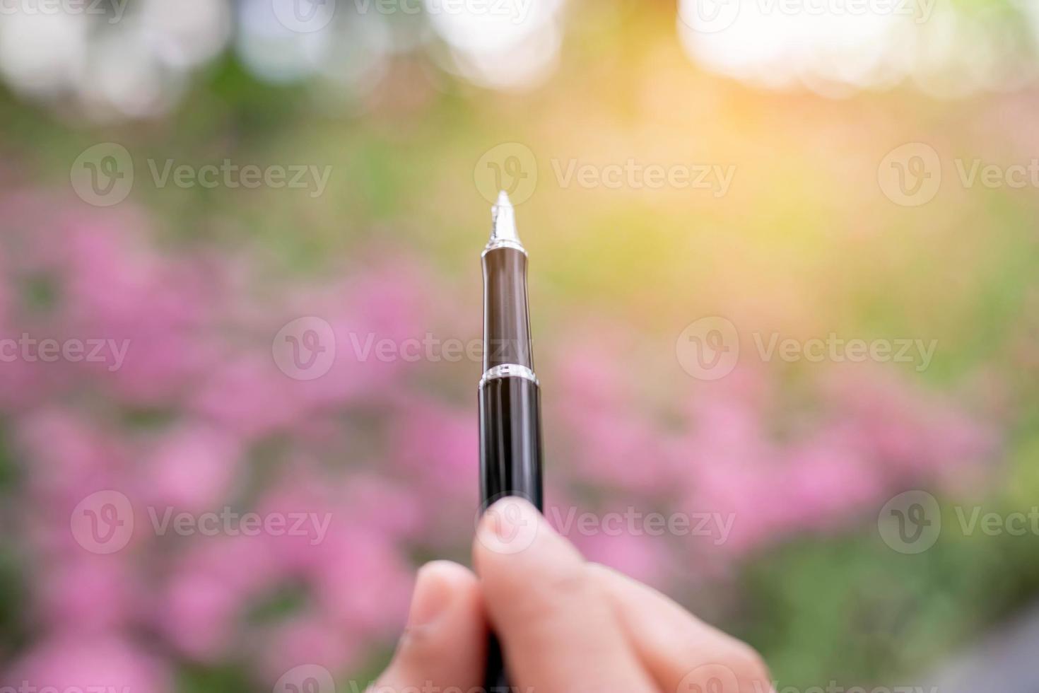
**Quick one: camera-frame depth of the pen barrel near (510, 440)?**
Around 238 millimeters.

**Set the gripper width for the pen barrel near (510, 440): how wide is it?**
Around 12 millimeters.

